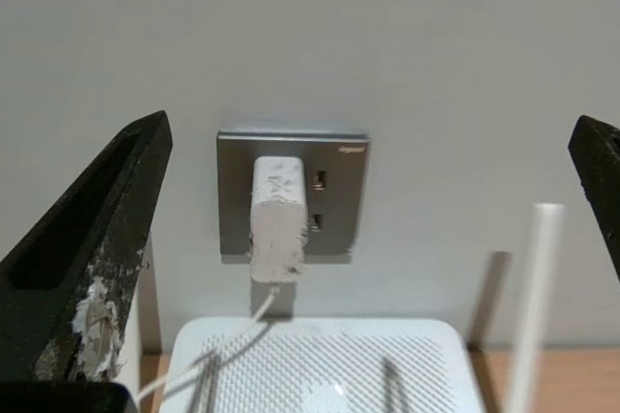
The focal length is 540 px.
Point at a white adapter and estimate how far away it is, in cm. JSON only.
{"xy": [277, 203], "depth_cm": 29.5}
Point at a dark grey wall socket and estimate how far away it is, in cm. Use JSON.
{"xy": [331, 153], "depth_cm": 32.3}
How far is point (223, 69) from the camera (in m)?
0.30
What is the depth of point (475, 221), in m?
0.36
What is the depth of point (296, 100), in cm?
31.1
